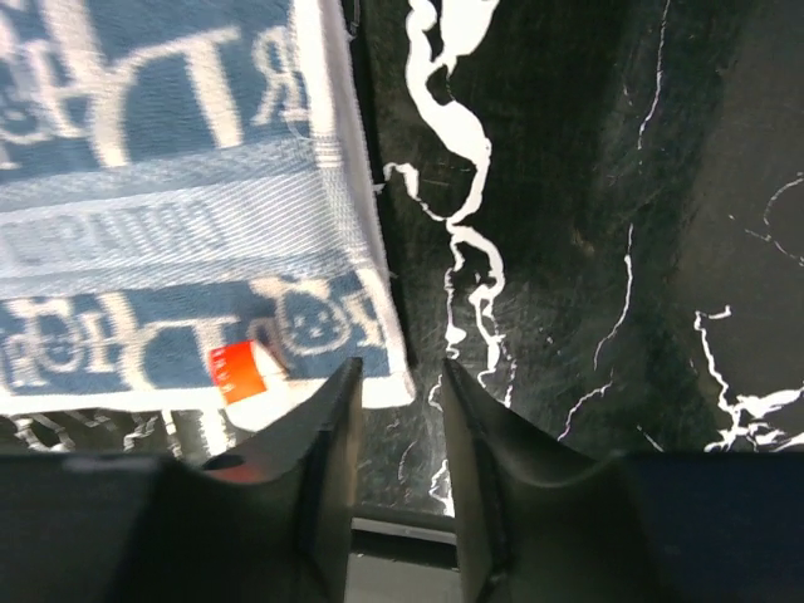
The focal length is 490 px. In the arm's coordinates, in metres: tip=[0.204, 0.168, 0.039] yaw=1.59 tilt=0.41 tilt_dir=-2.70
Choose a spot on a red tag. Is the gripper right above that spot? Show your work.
Red tag: pixel (233, 367)
Spot straight below the gripper: (417, 319)
Error right in the image ≈ -0.060 m
Error up in the image ≈ -0.010 m
Image right, in the arm's axes = (cos(yaw), sin(yaw)) = (cos(1.59), sin(1.59)) = (-0.019, 1.000)
Image up, in the arm's axes = (-sin(yaw), cos(yaw)) = (-1.000, -0.019)
Move = error right × image right + error up × image up = -0.060 × (-0.019, 1.000) + (-0.010) × (-1.000, -0.019) = (0.011, -0.060) m
Target = tip + move = (0.204, 0.168) + (0.011, -0.060) = (0.215, 0.108) m
Length of the move = √(0.011² + (-0.060)²) = 0.061 m
Lined up (within 0.02 m)? 0.061 ≥ 0.02, so no
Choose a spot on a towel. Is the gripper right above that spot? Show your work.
Towel: pixel (189, 214)
Spot straight below the gripper: (417, 319)
Error right in the image ≈ -0.073 m
Error up in the image ≈ 0.039 m
Image right, in the arm's axes = (cos(yaw), sin(yaw)) = (cos(1.59), sin(1.59)) = (-0.019, 1.000)
Image up, in the arm's axes = (-sin(yaw), cos(yaw)) = (-1.000, -0.019)
Move = error right × image right + error up × image up = -0.073 × (-0.019, 1.000) + 0.039 × (-1.000, -0.019) = (-0.038, -0.074) m
Target = tip + move = (0.204, 0.168) + (-0.038, -0.074) = (0.166, 0.094) m
Length of the move = √((-0.038)² + (-0.074)²) = 0.083 m
Lined up (within 0.02 m)? 0.083 ≥ 0.02, so no
